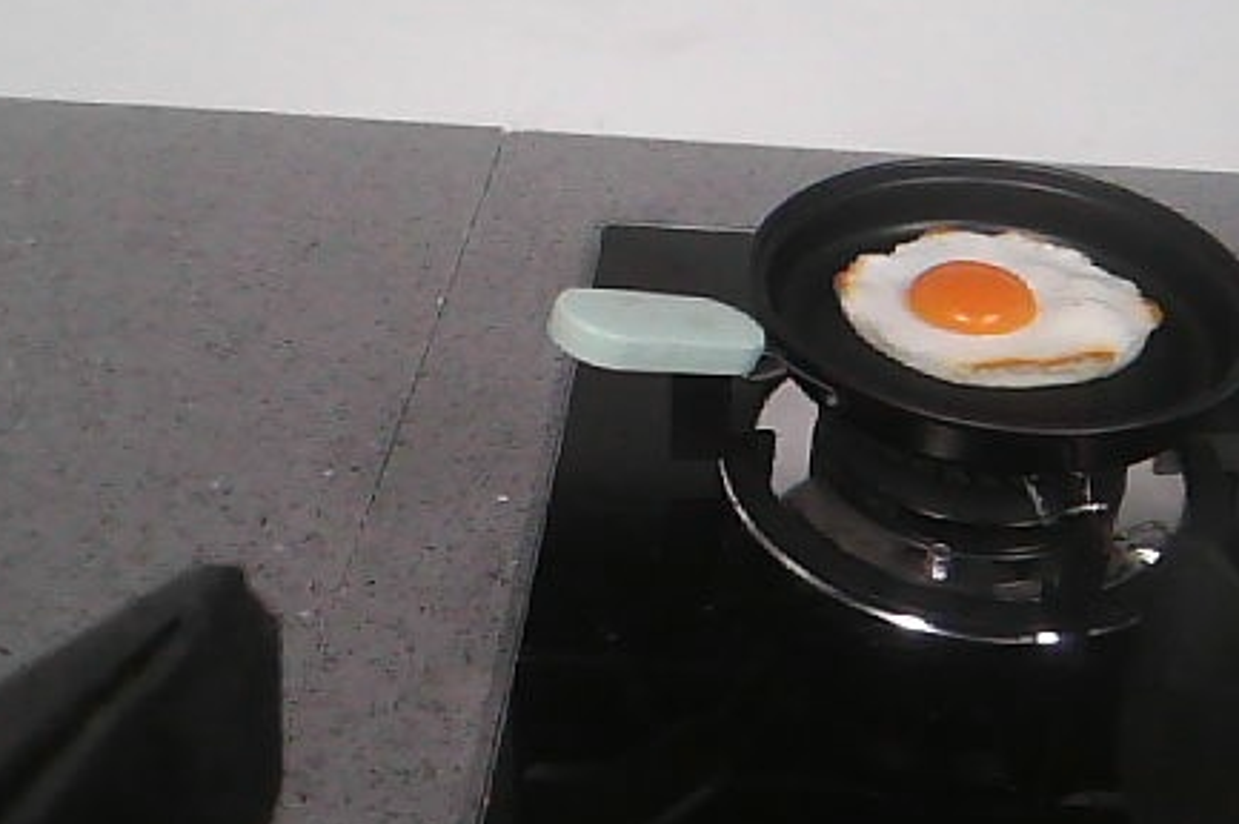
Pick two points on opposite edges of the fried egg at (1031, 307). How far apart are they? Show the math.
Actual span ≈ 10.6 cm
Opposite edges: (842, 307), (1157, 307)
Span in pixels = 1157 - 842 = 315 px
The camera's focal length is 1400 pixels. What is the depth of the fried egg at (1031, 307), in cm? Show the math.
Depth = focal length * actual span / span in pixels = 1400 * 10.6 / 315 = 47.1 cm
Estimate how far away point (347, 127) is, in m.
0.72
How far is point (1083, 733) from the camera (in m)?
0.41
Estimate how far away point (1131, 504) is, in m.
0.48
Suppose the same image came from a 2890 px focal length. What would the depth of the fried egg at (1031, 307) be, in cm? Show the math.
Depth = focal length * actual span / span in pixels = 2890 * 10.6 / 315 = 97.3 cm
